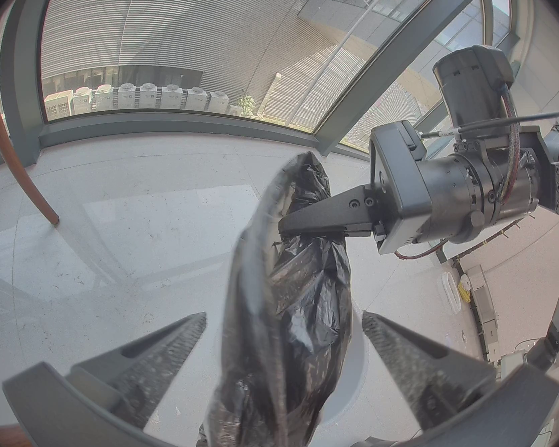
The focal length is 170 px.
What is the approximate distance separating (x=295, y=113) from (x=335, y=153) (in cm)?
52.4

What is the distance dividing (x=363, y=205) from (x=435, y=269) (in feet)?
6.657

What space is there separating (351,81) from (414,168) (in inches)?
46.89

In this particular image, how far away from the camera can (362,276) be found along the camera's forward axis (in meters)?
0.698

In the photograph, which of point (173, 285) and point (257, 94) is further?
point (257, 94)

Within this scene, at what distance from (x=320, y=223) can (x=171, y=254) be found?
401 millimetres

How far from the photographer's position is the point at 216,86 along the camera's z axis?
584 mm

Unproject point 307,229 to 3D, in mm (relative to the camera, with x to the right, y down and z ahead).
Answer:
(20, 4, 121)

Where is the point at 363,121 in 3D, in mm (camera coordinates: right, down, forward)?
(669, -814, 1202)

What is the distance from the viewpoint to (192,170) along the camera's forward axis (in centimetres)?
54.1

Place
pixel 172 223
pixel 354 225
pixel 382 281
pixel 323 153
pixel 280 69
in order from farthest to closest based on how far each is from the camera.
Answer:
pixel 323 153 → pixel 382 281 → pixel 280 69 → pixel 172 223 → pixel 354 225

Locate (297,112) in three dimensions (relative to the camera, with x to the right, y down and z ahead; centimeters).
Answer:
(10.1, -64.1, 90.8)

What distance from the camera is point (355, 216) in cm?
10.6

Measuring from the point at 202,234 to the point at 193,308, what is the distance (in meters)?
0.194

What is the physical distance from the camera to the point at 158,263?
1.165 ft

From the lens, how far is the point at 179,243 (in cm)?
40.5

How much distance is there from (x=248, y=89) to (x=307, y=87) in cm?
32.8

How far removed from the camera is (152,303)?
11.97 inches

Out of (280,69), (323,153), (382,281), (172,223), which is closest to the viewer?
(172,223)

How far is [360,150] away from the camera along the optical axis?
1597 millimetres

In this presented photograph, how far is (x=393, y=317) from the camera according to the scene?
0.668 m

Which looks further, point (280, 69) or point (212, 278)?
point (280, 69)

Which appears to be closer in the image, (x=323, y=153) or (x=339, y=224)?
(x=339, y=224)
